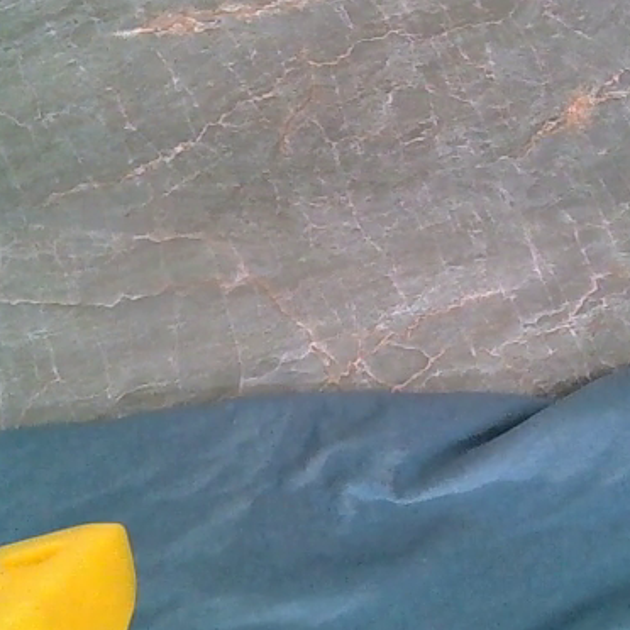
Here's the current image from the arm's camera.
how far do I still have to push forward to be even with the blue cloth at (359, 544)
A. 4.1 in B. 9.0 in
A.
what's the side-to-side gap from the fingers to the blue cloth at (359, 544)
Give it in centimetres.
left by 1.1 cm
